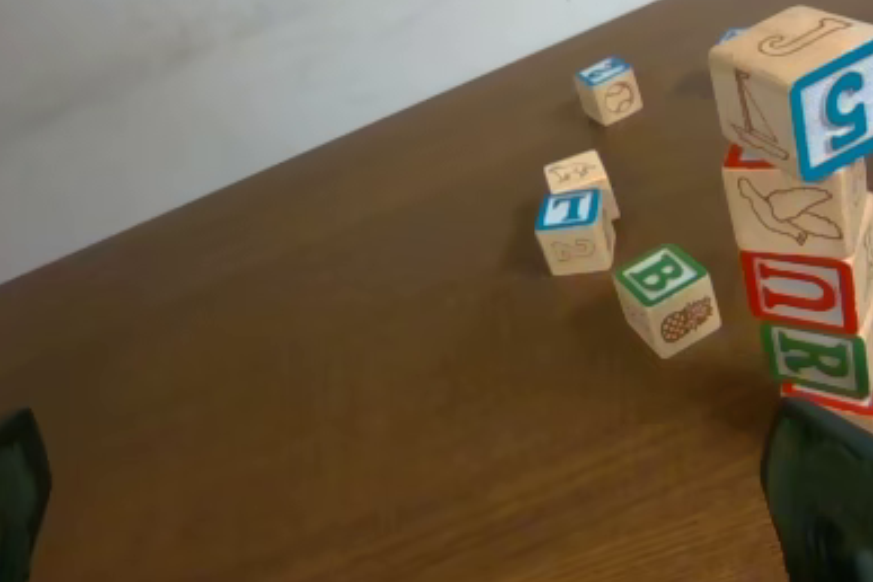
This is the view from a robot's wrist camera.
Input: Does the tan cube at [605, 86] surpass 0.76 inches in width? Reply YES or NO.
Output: YES
